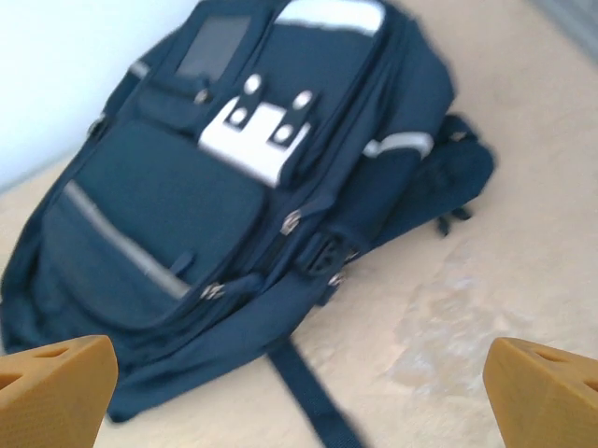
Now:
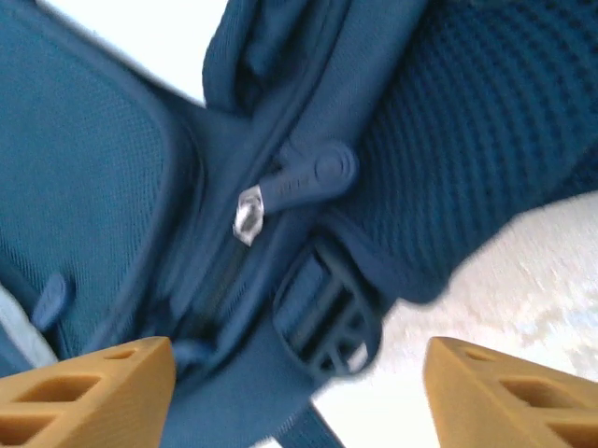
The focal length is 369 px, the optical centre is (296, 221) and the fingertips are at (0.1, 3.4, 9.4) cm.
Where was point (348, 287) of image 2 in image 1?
[330, 237]
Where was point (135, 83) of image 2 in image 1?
[244, 179]
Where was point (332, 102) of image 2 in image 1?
[328, 183]
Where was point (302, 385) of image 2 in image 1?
[306, 285]
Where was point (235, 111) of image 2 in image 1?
[288, 189]
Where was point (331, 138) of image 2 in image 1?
[326, 193]
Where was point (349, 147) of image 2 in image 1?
[333, 195]
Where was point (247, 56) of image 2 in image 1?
[297, 168]
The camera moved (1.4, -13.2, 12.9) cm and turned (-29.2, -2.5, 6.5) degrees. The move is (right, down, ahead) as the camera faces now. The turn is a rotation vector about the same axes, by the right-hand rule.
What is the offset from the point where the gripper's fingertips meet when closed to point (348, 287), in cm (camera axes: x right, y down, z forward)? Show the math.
Match in image 1: (330, 237)
Lens distortion: small
With the camera's turn undone = (330, 237) rotated by (29.2, 2.5, -6.5) degrees = (342, 29)
Disparity in y = 29 - 287 = -258 px
Pixels from centre = 29 - 221 = -192 px
Depth = (focal length × move down - pixels from centre × move ahead) / disparity = (369 × (-13.2) - (-192) × 12.9) / (-258) = (-4870.8 - (-2476.8)) / (-258) = -2394 / (-258) = 9.3 cm
Right of the camera = (x - centre x) × depth / focal length = (348 - 296) × 9.3 / 369 = 1.3 cm
Down from the camera = (y - centre y) × depth / focal length = (287 - 221) × 9.3 / 369 = 1.7 cm
From the fingertips = (right, down, depth) - fingertips = (1.3, 1.7, 9.3) - (0.1, 3.4, 9.4) = (1.2, -1.7, -0.1) cm
Between the fingers? maybe
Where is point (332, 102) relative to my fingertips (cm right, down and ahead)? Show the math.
Match in image 1: (328, 183)
Lens distortion: small
With the camera's turn undone = (328, 183) rotated by (29.2, 2.5, -6.5) degrees = (335, -44)
Disparity in y = -44 - 102 = -146 px
Pixels from centre = -44 - 221 = -265 px
Depth = (focal length × move down - pixels from centre × move ahead) / disparity = (369 × (-13.2) - (-265) × 12.9) / (-146) = (-4870.8 - (-3418.5)) / (-146) = -1452.3 / (-146) = 9.9 cm
Right of the camera = (x - centre x) × depth / focal length = (332 - 296) × 9.9 / 369 = 1.0 cm
Down from the camera = (y - centre y) × depth / focal length = (102 - 221) × 9.9 / 369 = -3.2 cm
From the fingertips = (right, down, depth) - fingertips = (1.0, -3.2, 9.9) - (0.1, 3.4, 9.4) = (0.9, -6.6, 0.5) cm
Between the fingers? no
